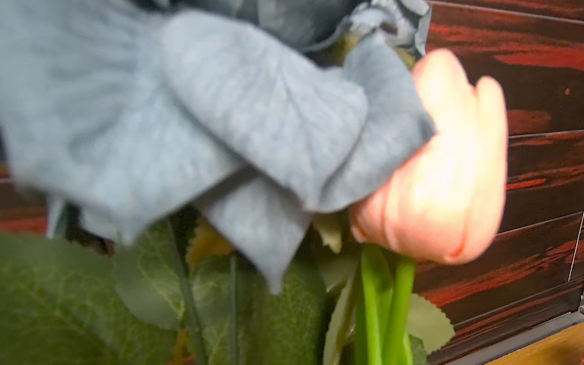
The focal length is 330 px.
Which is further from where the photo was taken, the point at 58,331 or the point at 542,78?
the point at 542,78

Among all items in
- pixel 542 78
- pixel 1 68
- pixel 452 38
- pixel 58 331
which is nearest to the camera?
pixel 1 68

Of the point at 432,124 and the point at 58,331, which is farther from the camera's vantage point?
the point at 58,331

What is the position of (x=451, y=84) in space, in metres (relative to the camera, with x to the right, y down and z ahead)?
(0.034, -0.020, 0.066)

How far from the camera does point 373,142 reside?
58 mm

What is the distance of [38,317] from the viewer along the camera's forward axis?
84 millimetres

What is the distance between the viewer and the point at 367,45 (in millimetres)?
66

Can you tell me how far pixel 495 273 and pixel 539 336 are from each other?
13.2 centimetres

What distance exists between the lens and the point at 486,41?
29.2cm

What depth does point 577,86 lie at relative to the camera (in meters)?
0.330

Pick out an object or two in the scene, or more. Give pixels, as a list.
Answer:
- stem (373,329)

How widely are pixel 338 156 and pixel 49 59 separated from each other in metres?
0.040

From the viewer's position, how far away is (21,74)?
5.3 centimetres

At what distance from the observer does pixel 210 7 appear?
64 millimetres

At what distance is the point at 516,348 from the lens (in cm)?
36.4

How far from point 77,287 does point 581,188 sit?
0.515m

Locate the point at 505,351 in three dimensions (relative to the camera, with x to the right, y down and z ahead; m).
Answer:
(0.281, 0.209, 0.362)

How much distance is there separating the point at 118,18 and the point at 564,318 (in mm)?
593
